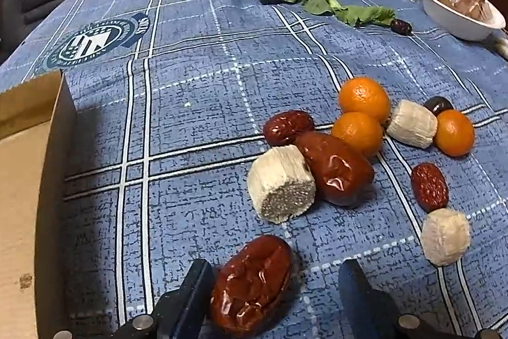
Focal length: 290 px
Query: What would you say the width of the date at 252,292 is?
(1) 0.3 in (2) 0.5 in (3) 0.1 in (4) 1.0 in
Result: (4) 1.0 in
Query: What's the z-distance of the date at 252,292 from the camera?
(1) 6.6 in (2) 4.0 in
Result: (2) 4.0 in
